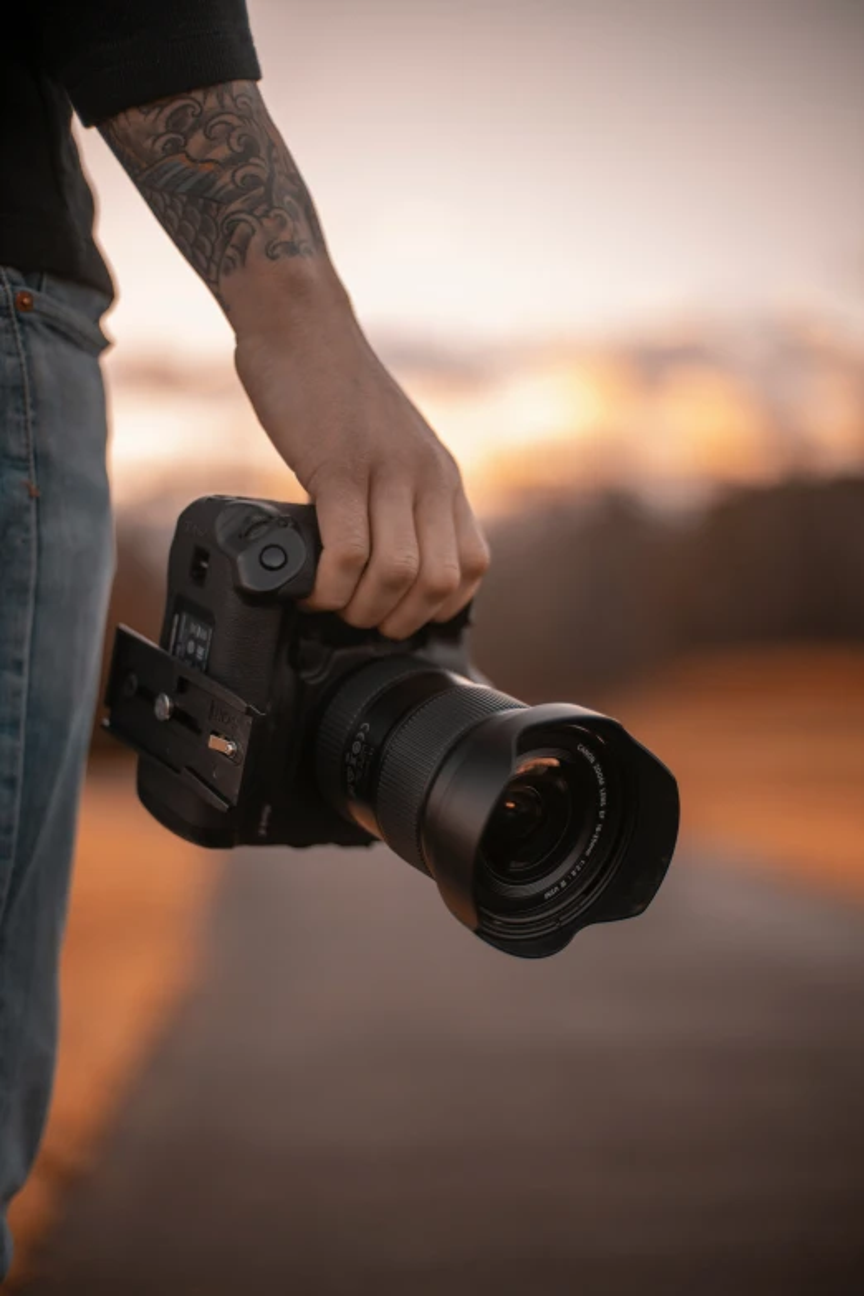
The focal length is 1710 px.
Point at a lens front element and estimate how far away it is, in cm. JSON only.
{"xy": [530, 823], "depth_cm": 67.9}
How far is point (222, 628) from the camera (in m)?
0.667
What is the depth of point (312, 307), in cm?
60.8
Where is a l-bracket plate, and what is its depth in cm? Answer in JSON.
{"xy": [179, 719], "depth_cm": 68.6}
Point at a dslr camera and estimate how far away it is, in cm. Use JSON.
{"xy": [378, 740], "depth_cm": 67.2}
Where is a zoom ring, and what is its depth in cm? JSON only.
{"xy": [426, 760], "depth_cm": 64.5}
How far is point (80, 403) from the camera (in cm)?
60.5
